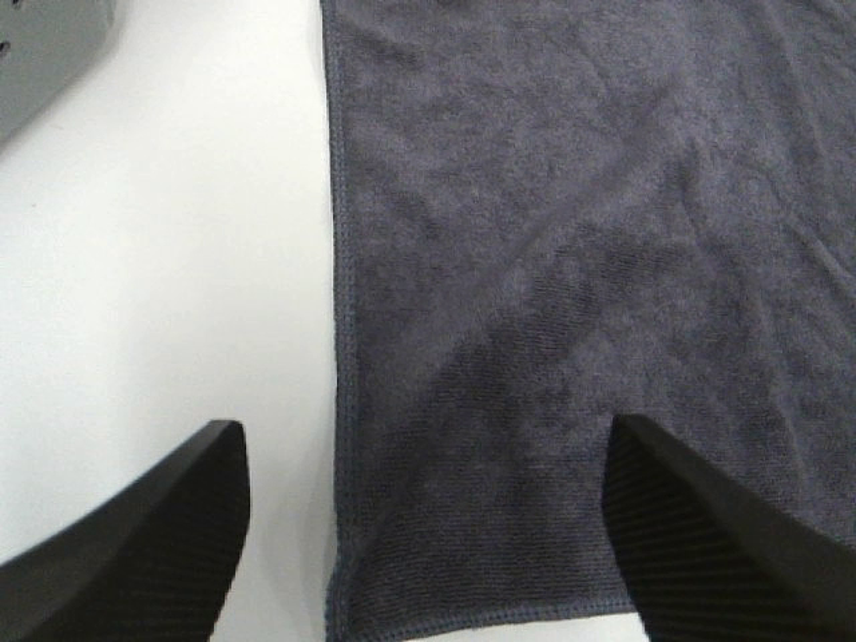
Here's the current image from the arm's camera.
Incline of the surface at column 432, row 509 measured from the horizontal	4 deg
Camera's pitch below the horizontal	63 deg
